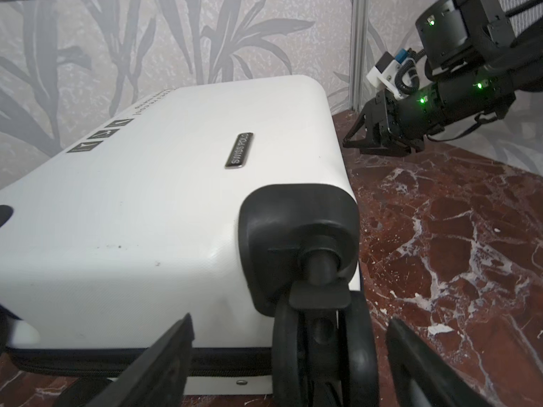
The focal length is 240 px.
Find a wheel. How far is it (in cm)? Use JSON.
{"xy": [288, 376], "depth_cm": 9.8}
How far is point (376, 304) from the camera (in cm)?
31.0
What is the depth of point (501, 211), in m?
0.40
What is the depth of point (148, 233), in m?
0.14
